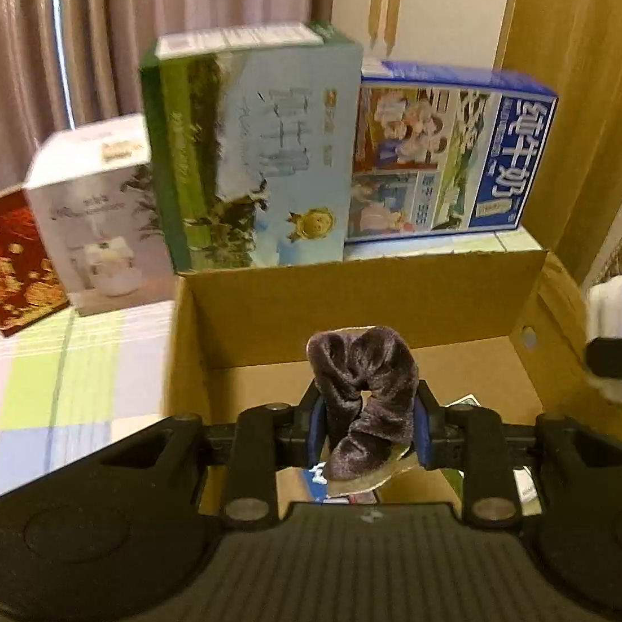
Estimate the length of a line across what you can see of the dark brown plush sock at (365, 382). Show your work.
Actual size ≈ 4.7 cm
Opposite edges: (357, 328), (379, 468)
Size in pixels = √((379 - 357)² + (468 - 328)²) = 142 px
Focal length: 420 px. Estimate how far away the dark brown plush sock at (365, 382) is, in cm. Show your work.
Depth = focal length · actual size / size in pixels = 420 · 4.7 / 142 = 13.9 cm
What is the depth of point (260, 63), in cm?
31.1
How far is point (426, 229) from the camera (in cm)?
57.1
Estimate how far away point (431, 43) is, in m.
0.665
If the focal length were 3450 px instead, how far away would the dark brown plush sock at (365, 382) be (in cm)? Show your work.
Depth = focal length · actual size / size in pixels = 3450 · 4.7 / 142 = 114.2 cm
